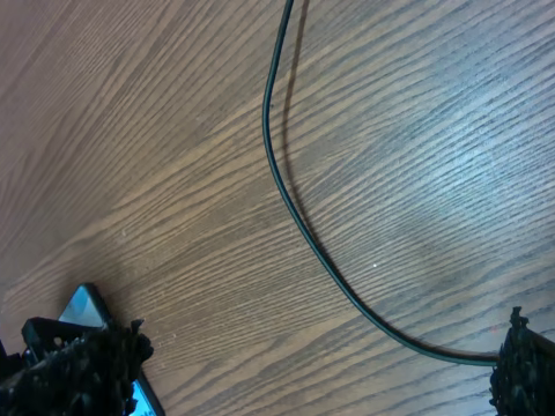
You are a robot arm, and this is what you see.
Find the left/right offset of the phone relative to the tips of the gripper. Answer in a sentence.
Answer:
The side offset from the fingertips to the phone works out to 22.9 cm to the left.
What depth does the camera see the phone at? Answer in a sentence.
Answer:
Along the camera's viewing axis, the phone is 36.1 cm out.
